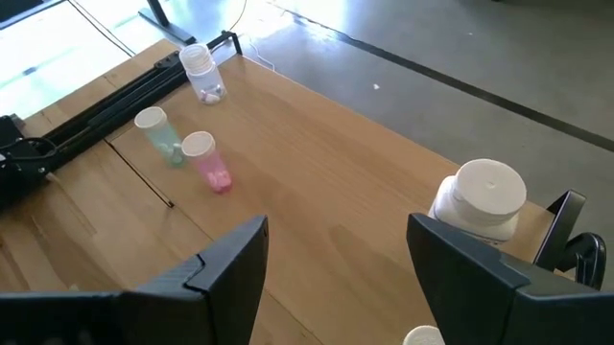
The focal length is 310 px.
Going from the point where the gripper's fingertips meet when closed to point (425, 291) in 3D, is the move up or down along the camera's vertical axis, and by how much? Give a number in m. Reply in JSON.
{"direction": "down", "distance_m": 0.017}

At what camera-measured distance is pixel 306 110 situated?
34.7 centimetres

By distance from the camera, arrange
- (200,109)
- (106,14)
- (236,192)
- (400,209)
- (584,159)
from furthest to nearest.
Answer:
(106,14)
(584,159)
(200,109)
(236,192)
(400,209)

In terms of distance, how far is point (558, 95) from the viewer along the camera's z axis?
1647 millimetres

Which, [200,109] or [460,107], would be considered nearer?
[200,109]

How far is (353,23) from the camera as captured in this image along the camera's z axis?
2.129 meters

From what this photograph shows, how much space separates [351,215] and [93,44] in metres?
2.758

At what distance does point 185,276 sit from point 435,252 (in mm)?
65

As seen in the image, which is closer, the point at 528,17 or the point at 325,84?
the point at 325,84

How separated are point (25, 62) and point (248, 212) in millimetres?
2850

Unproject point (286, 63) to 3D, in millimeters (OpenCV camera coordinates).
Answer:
(-167, -683, 1941)

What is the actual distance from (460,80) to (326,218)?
1.783 meters

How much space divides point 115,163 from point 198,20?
2.190 m

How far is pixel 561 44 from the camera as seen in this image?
6.174 ft

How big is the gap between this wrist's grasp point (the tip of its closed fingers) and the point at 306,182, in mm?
186

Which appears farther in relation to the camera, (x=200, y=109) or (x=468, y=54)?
(x=468, y=54)

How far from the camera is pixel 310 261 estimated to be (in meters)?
0.251

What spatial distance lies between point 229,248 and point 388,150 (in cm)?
25.6

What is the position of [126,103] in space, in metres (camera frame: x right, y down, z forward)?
(-0.353, -0.129, 0.580)

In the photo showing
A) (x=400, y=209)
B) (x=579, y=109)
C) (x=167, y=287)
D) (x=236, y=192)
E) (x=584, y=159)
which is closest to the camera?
(x=167, y=287)

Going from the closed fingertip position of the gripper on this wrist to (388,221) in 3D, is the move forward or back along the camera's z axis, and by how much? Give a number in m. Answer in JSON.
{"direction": "forward", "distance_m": 0.157}

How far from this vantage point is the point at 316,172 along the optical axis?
0.300 m

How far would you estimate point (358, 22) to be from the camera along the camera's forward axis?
6.993ft

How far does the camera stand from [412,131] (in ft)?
5.095

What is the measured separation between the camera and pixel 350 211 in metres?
0.274

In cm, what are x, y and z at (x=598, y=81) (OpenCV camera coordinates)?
(157.1, -50.0, 169.3)

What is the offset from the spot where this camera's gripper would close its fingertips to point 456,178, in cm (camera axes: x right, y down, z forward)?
(7.6, -1.5, 7.7)
